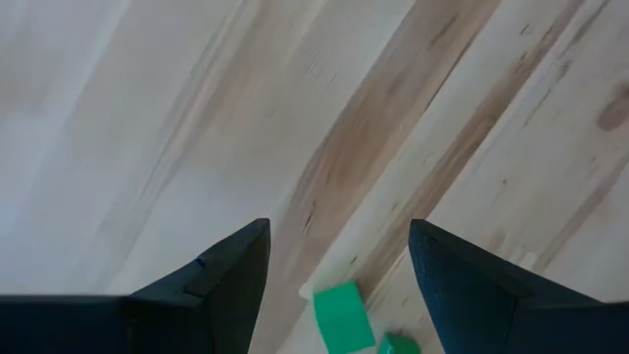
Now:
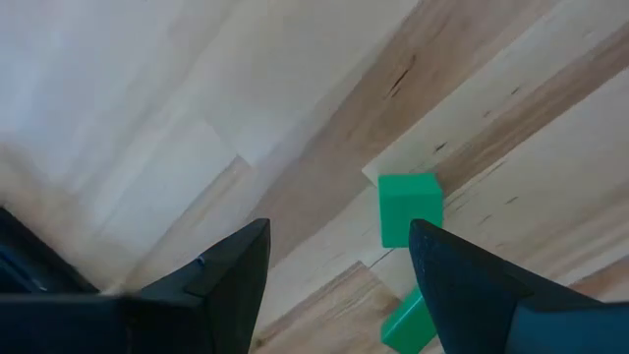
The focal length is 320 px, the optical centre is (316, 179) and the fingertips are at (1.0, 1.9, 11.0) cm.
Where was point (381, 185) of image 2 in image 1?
[316, 301]
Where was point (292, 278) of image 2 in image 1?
out of view
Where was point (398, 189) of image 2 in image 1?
[329, 303]
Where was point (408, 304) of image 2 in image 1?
out of view
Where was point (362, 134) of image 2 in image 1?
[293, 264]
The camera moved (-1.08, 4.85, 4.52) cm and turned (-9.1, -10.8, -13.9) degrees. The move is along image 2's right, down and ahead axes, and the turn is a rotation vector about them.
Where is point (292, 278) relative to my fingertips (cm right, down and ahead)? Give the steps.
Same point in image 1: out of view, so can't triangulate
Estimated depth ≈ 22.0 cm
Right of the camera = (x - centre x) × depth / focal length = (292 - 316) × 22.0 / 320 = -1.6 cm
Down from the camera = (y - centre y) × depth / focal length = (278 - 179) × 22.0 / 320 = 6.8 cm
Offset = (right, down, depth) - fingertips = (-1.6, 6.8, 22.0) - (1.0, 1.9, 11.0) = (-2.6, 4.9, 11.0) cm
Between the fingers? no
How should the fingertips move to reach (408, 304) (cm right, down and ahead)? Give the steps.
Same point in image 1: out of view, so can't triangulate
Estimated depth ≈ 20.0 cm
Right of the camera = (x - centre x) × depth / focal length = (408 - 316) × 20.0 / 320 = 5.8 cm
Down from the camera = (y - centre y) × depth / focal length = (304 - 179) × 20.0 / 320 = 7.8 cm
Offset = (right, down, depth) - fingertips = (5.8, 7.8, 20.0) - (1.0, 1.9, 11.0) = (4.8, 5.9, 9.0) cm
Between the fingers? no
